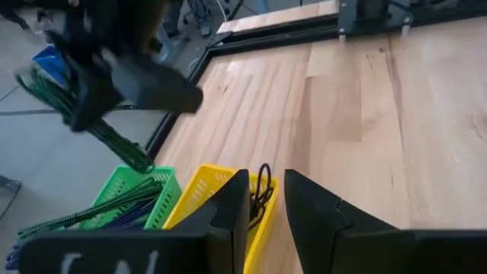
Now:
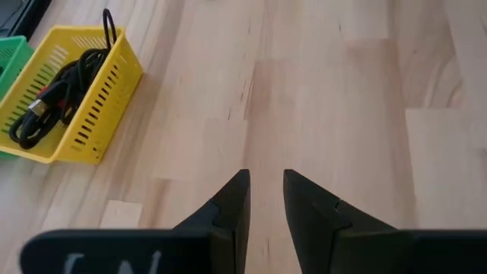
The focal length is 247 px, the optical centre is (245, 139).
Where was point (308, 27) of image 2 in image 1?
[468, 188]
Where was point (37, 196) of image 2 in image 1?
out of view
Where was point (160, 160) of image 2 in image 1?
out of view
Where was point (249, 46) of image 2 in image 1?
[397, 200]
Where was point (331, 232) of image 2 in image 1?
on the gripper
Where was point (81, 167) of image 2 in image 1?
out of view
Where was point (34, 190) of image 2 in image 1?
out of view
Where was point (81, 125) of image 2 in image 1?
out of view
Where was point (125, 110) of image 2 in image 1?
[262, 255]
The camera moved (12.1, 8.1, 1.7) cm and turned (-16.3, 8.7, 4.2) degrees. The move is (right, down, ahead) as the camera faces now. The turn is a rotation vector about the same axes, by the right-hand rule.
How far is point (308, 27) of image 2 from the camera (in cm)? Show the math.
Match in image 1: (468, 188)
Lens distortion: small
With the camera's turn undone = (468, 188) rotated by (16.3, -8.7, -4.2) degrees = (407, 102)
Parallax in x = 407 − 308 = 99 px
Pixels from centre = 407 − 245 = 162 px
Depth = (focal length × move right − pixels from centre × move ahead) / parallax = (247 × 12.1 − 162 × 1.7) / 99 = (2988.7 − 275.4) / 99 = 2713.3 / 99 = 27.4 cm
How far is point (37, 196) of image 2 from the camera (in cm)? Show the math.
Match in image 1: out of view, so can't triangulate
Estimated depth ≈ 27.0 cm
